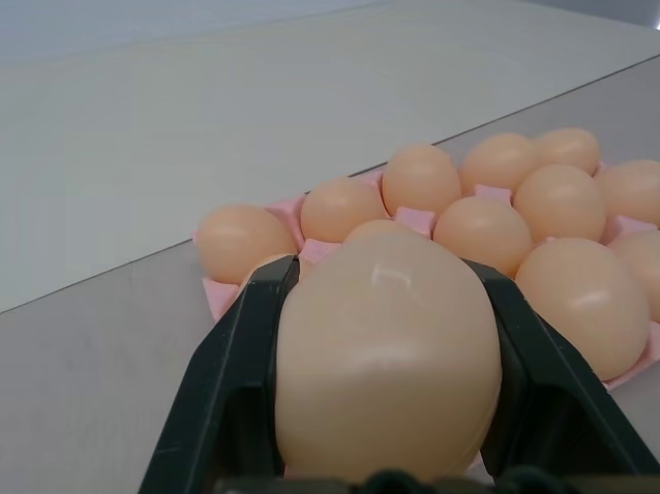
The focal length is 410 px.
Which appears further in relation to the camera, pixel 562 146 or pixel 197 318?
pixel 562 146

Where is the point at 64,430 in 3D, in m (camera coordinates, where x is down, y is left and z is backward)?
(0.065, 0.094, -0.142)

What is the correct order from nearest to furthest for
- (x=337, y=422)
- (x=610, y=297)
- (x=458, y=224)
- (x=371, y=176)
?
(x=337, y=422) → (x=610, y=297) → (x=458, y=224) → (x=371, y=176)

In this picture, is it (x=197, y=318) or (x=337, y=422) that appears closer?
(x=337, y=422)

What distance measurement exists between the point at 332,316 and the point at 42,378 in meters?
0.151

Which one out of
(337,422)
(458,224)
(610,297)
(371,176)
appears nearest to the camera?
(337,422)

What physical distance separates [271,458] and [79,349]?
0.142m

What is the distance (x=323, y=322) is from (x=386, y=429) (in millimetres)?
18

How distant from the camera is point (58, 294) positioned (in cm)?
19.0

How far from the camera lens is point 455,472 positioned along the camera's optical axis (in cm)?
6.4

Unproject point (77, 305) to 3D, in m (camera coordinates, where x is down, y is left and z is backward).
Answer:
(0.027, 0.116, -0.185)

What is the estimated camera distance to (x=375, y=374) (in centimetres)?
6.0

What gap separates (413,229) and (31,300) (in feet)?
0.580

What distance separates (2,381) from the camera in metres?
0.156

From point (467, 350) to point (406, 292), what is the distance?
0.042 ft

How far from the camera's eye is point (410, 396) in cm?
6.0

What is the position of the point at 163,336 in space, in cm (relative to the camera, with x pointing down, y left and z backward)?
(3.8, 7.1, -17.4)

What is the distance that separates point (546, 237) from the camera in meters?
0.176

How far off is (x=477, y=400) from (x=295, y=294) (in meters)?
0.034

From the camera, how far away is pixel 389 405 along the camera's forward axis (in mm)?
60

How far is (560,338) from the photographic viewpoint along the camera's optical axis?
67 mm

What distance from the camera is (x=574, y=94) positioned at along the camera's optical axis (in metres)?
0.373

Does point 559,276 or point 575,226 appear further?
point 575,226
